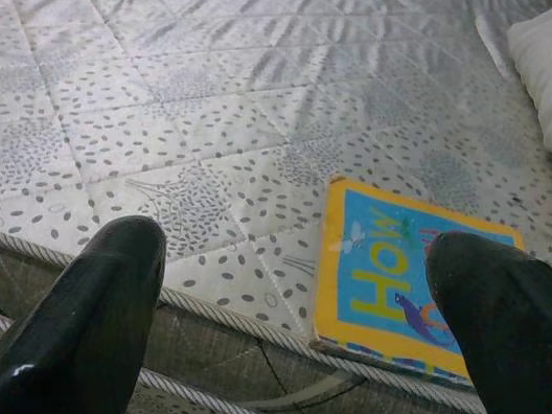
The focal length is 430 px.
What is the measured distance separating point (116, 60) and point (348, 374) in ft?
1.415

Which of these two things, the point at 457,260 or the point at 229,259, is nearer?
the point at 457,260

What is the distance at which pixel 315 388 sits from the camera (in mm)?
282

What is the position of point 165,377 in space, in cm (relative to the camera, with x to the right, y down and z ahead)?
(-8.0, 12.5, 30.5)

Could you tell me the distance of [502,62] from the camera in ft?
2.311

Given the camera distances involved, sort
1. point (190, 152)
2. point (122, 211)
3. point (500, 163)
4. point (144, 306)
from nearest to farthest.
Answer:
point (144, 306), point (122, 211), point (190, 152), point (500, 163)

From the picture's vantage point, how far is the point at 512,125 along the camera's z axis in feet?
1.854

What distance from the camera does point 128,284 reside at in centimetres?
7.5

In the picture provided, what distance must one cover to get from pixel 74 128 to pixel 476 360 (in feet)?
1.336

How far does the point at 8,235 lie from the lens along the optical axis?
0.306 m

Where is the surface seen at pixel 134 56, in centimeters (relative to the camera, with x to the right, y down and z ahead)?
(-17.1, -18.1, 51.2)

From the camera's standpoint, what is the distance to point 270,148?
16.76 inches

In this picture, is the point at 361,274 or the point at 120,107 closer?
the point at 361,274

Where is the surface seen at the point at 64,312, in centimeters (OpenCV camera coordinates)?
(-3.1, 1.6, 6.2)

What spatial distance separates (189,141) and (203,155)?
0.96 inches

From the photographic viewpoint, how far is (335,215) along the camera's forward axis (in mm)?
361

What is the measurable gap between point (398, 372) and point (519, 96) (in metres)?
0.526

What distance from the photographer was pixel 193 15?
62.0 cm

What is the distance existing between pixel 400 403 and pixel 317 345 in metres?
0.067

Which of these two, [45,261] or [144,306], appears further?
[45,261]

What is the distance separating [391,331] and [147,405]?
212 mm

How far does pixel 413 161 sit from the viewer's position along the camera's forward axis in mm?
457

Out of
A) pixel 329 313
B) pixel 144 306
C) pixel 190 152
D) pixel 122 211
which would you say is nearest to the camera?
pixel 144 306
